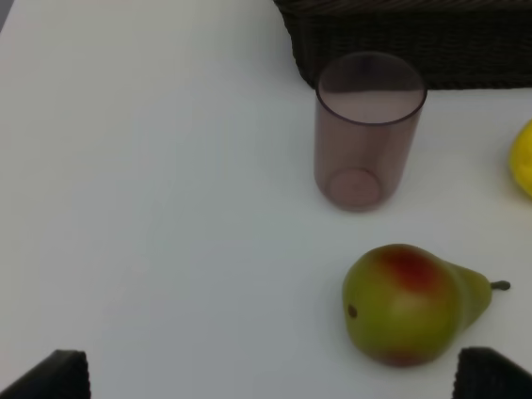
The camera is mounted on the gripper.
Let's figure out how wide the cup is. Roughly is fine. approximately 6cm
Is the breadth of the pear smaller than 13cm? yes
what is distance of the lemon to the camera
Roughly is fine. approximately 35cm
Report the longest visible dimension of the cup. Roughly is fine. approximately 9cm
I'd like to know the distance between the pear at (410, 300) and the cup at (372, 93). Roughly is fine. approximately 13cm
